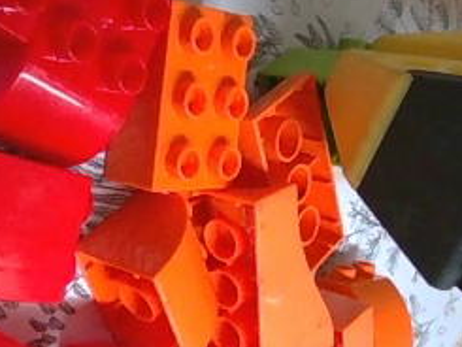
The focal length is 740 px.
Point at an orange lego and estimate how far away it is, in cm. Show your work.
Pixel: (176, 144)
Opposite edges: (167, 190), (209, 8)
Span in pixels = √((209 - 167)² + (190 - 8)²) = 187 px
Physical span ≈ 4.8 cm
Distance from the camera = focal length · physical span / span in pixels = 740 · 4.8 / 187 = 19.0 cm
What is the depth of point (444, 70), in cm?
18.6
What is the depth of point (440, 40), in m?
0.227
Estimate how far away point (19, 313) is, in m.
0.186
